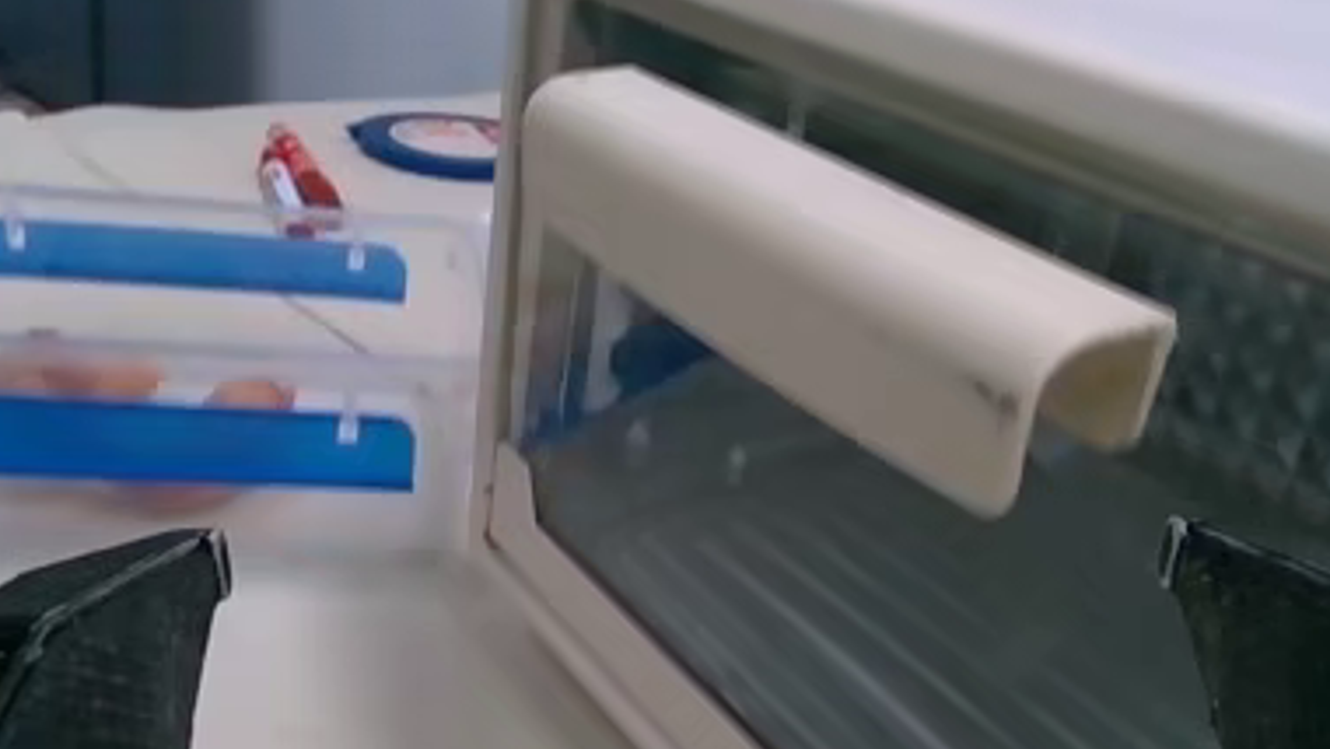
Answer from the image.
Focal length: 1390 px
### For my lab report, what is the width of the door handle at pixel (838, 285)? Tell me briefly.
Around 0.034 meters across.

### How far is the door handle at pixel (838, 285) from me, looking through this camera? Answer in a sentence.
It's about 0.185 meters away.

